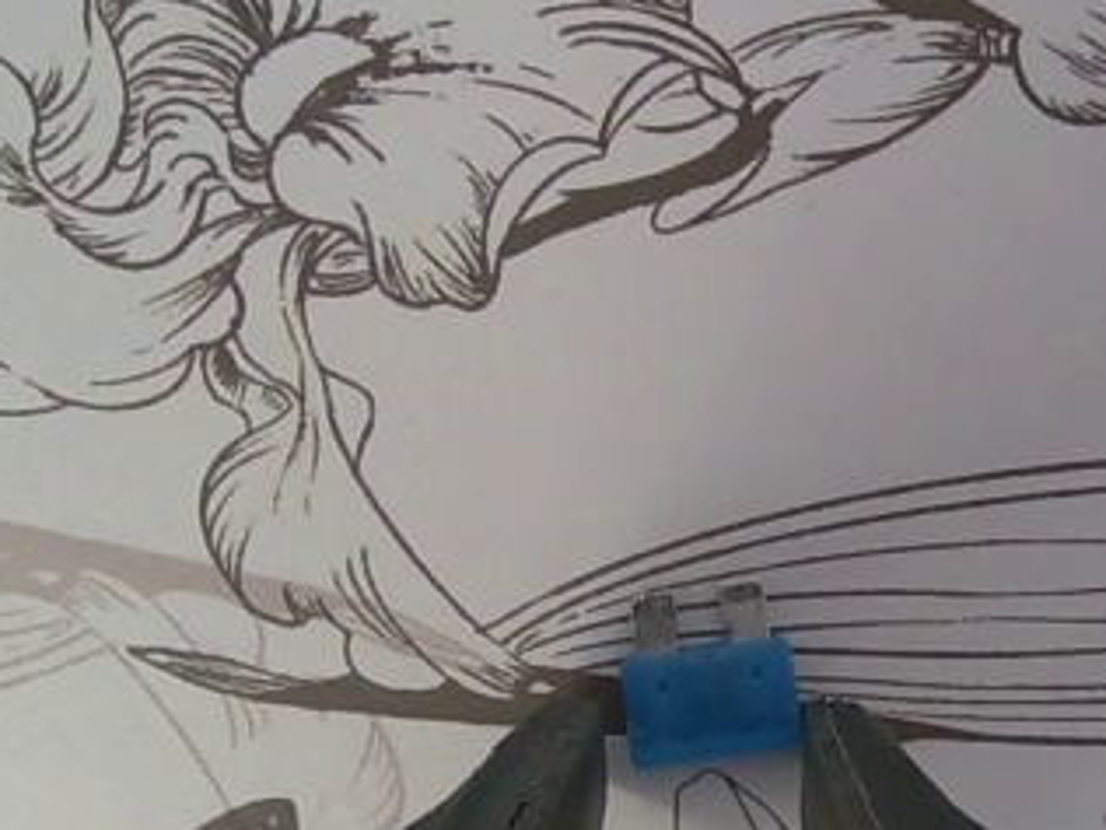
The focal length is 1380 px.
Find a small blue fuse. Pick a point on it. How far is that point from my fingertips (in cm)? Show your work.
Where the fingertips would meet: at (669, 728), depth ≈ 14.9 cm
Small blue fuse: at (712, 705), depth ≈ 14.8 cm
Ahead = object depth - fingertip depth = 14.8 - 14.9 = -0.1 cm
Right of the fingertips ≈ 0.5 cm
Down from the fingertips ≈ -0.2 cm
Total distance = √(ahead² + right² + down²) = √((-0.1)² + 0.5² + (-0.2)²) = 0.5 cm
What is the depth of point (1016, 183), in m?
0.145
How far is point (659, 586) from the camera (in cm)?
15.2
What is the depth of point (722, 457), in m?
0.149
